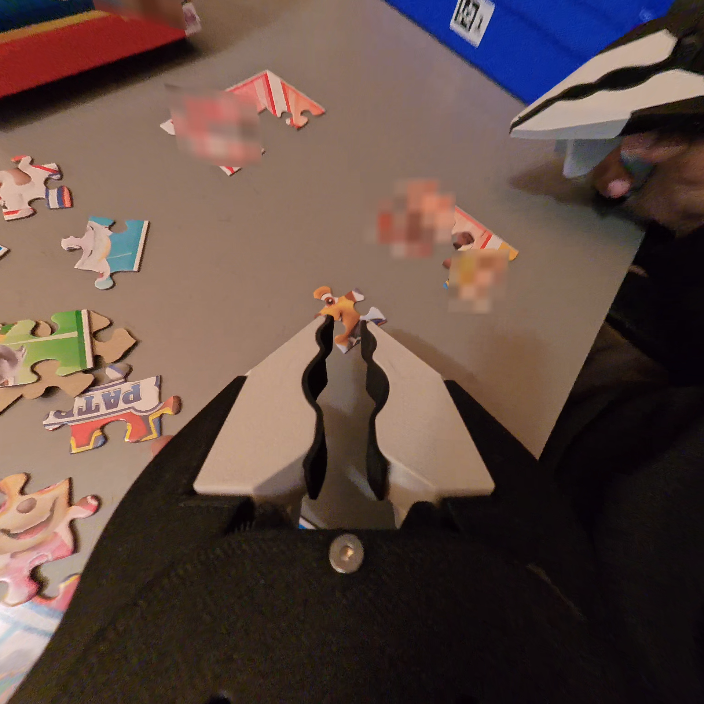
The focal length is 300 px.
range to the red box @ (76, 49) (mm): 198
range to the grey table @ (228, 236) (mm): 200
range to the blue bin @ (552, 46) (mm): 283
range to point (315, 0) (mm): 321
